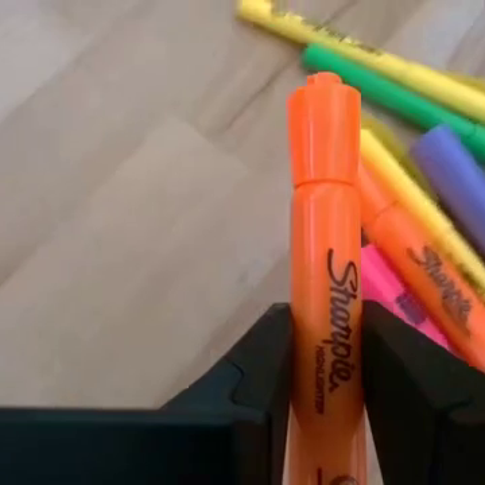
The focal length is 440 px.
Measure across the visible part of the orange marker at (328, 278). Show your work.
Real span ≈ 1.5 cm
Endpoints: (291, 279), (358, 278)
Apparent span = √((358 − 291)² + (279 − 278)²) = 67 px
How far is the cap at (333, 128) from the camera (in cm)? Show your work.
Real span ≈ 1.6 cm
Endpoints: (289, 129), (359, 128)
Apparent span = √((359 − 289)² + (129 − 128)²) = 70 px
Depth = focal length × real span ÷ apparent span = 440 × 1.6 ÷ 70 = 10.1 cm
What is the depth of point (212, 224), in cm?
16.0
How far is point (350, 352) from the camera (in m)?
0.091
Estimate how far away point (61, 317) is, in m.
0.148
